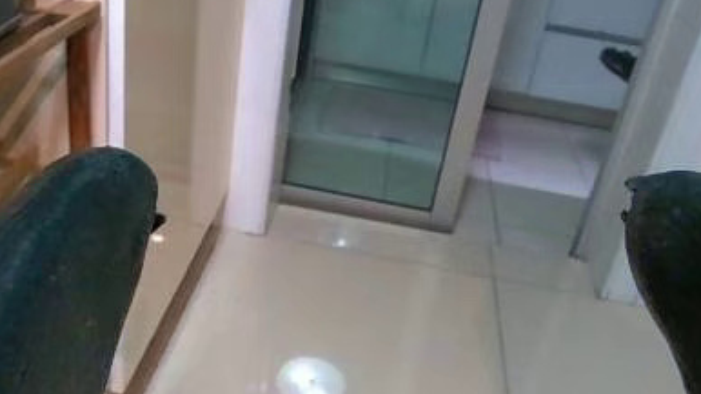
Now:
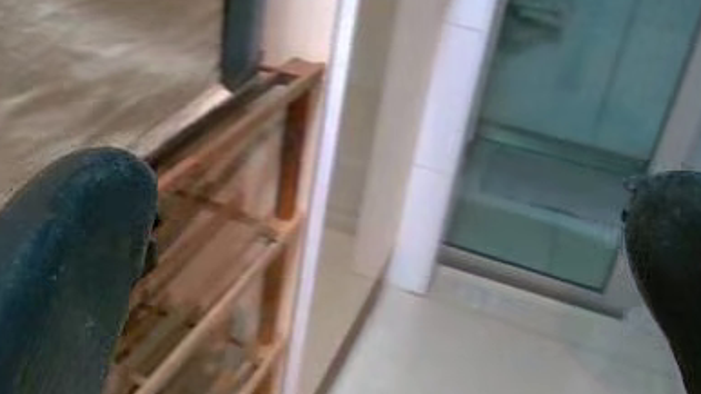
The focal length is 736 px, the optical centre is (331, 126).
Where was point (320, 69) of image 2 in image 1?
[95, 8]
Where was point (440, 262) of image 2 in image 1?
[276, 201]
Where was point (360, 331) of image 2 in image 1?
[199, 278]
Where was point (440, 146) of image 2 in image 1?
[260, 86]
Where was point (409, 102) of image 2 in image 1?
[218, 43]
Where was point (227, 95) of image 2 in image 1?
out of view
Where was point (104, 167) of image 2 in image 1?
on the gripper
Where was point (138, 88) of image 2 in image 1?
out of view
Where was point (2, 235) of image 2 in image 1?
on the gripper
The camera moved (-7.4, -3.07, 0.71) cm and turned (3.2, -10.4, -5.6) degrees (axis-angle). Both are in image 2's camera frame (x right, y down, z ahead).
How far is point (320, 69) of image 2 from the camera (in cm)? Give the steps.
Same point in image 1: (95, 8)
Lens distortion: small
Without the rotation = (95, 8) rotated by (-3.2, 10.4, 5.6) degrees = (247, 39)
Shift in x = 247 - 320 = -73 px
Pixels from centre = 247 - 331 = -84 px
Depth = (focal length * move right - pixels from centre * move ahead) / shift = (736 * (-7.4) - (-84) * 0.71) / (-73) = (-5446.4 - (-59.64)) / (-73) = -5386.76 / (-73) = 73.8 cm
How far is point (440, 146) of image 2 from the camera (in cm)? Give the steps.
Same point in image 1: (260, 86)
Lens distortion: small
Without the rotation = (260, 86) rotated by (-3.2, 10.4, 5.6) degrees = (396, 127)
Shift in x = 396 - 440 = -44 px
Pixels from centre = 396 - 331 = 65 px
Depth = (focal length * move right - pixels from centre * move ahead) / shift = (736 * (-7.4) - 65 * 0.71) / (-44) = (-5446.4 - 46.15) / (-44) = -5492.55 / (-44) = 124.8 cm
